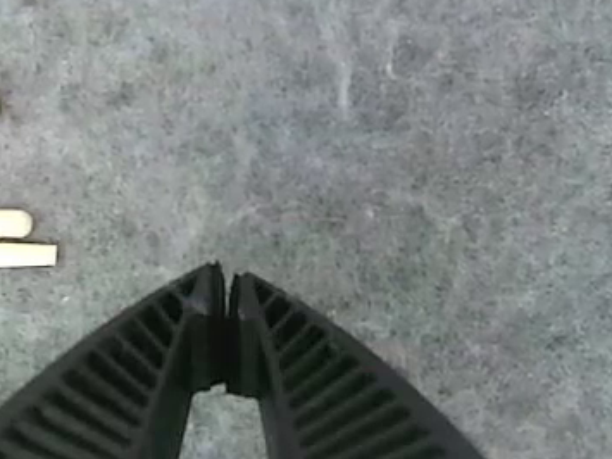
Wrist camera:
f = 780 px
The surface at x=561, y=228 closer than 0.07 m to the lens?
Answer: no
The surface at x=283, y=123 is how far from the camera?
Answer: approx. 0.162 m
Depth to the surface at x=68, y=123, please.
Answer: approx. 0.158 m
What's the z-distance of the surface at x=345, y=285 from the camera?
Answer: approx. 0.163 m
